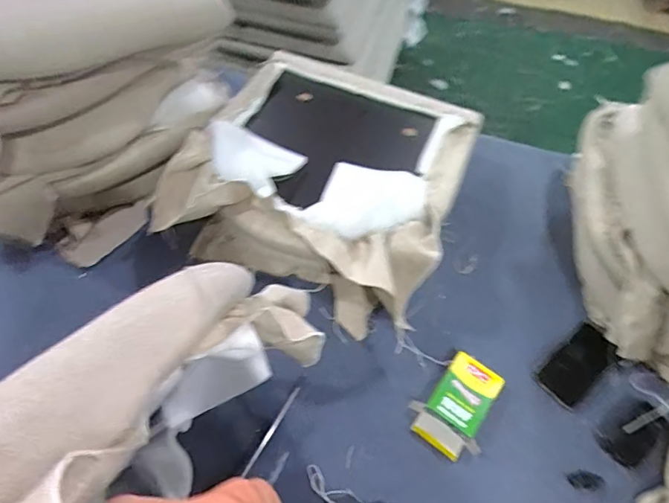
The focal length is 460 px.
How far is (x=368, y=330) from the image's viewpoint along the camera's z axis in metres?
0.773

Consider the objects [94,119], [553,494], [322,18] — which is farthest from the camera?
[322,18]

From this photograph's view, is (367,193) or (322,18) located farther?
(322,18)

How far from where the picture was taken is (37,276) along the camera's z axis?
2.714 feet

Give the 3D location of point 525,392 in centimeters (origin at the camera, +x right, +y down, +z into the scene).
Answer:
(30.5, 22.5, 74.0)

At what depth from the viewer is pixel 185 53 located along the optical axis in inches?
30.93

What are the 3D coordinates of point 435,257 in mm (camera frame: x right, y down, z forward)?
(149, 8, 679)

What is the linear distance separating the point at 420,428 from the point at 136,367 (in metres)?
0.520

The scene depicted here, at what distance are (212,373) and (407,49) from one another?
2.106 meters

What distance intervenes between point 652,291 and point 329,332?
491mm

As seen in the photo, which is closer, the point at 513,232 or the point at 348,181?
the point at 348,181

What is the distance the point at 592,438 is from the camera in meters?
0.695

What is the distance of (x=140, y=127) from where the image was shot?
0.819 metres

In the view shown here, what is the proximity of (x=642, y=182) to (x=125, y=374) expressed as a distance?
2.616 ft

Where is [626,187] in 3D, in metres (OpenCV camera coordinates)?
(0.488, -0.108, 0.775)

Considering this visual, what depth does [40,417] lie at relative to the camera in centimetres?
20.9

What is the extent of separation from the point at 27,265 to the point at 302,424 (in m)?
0.562

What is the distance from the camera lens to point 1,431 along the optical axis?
0.643 ft

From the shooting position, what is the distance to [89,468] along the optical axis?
8.29 inches

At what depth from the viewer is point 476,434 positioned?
68.7cm

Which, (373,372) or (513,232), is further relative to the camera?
(513,232)

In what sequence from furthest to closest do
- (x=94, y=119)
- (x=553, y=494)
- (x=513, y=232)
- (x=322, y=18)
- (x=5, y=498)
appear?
1. (x=322, y=18)
2. (x=513, y=232)
3. (x=94, y=119)
4. (x=553, y=494)
5. (x=5, y=498)

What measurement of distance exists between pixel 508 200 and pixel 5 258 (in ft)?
3.106
